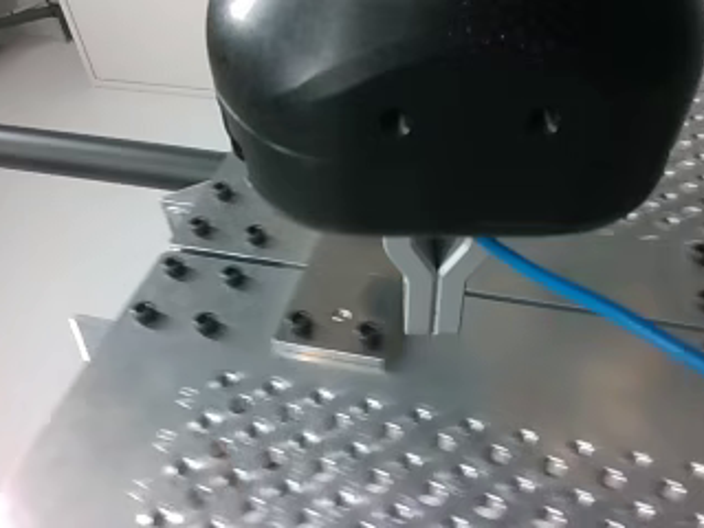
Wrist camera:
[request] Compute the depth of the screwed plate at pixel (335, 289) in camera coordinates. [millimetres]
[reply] 302 mm
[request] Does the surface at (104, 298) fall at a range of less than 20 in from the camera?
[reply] no
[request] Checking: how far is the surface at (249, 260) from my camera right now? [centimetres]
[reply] 32.9 cm
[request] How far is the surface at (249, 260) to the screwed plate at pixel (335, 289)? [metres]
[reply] 0.052 m
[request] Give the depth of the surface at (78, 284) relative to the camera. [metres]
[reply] 1.327 m
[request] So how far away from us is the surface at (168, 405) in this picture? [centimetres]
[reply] 26.9 cm
